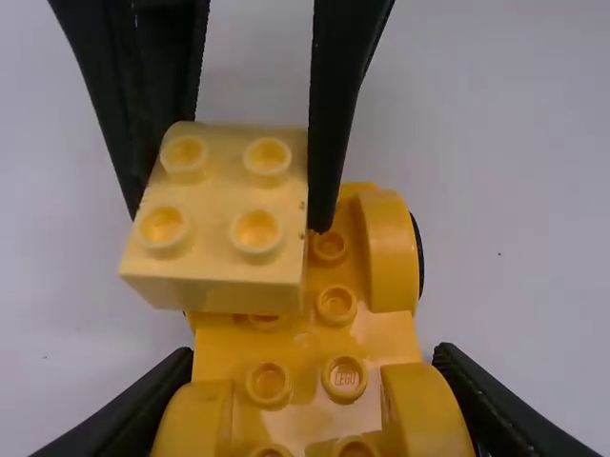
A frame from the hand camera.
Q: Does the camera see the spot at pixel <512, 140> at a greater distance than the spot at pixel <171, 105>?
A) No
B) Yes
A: B)
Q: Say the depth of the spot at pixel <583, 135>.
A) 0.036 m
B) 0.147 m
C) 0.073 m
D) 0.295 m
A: B)
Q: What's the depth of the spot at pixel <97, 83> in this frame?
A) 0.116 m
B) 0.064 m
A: B)
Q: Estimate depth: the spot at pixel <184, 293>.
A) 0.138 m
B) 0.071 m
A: B)
